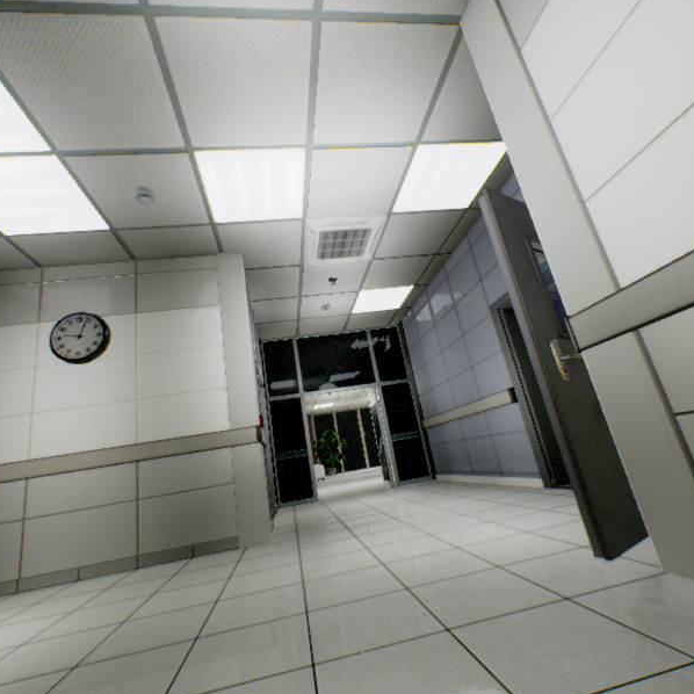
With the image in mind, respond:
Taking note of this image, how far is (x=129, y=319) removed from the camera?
4144mm

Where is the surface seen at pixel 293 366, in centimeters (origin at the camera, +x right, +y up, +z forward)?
(-112, -40, 765)

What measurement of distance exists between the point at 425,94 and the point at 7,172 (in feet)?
11.2

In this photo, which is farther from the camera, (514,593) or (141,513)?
(141,513)

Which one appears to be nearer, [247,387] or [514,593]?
[514,593]

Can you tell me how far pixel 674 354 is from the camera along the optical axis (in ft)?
4.81

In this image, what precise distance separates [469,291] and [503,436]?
200 cm

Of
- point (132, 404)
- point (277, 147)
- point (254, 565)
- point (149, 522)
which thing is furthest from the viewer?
point (132, 404)

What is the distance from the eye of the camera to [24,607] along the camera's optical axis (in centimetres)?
269

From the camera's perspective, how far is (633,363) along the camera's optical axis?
63.1 inches

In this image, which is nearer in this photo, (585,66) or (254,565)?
(585,66)

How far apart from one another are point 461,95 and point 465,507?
3.73 metres

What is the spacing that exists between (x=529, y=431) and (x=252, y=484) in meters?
3.12

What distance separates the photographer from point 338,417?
20695 mm

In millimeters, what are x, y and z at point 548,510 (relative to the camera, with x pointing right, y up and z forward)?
(1626, -1321, 3049)

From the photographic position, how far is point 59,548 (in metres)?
3.39

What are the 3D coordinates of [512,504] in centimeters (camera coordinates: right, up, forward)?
(155, -148, 354)

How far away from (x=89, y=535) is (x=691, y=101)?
16.3 ft

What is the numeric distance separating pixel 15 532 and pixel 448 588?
3959mm

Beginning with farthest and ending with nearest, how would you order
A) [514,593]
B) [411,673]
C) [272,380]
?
[272,380], [514,593], [411,673]

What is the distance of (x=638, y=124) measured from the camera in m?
1.49

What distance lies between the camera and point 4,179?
299cm

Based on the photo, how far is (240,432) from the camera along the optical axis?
390cm
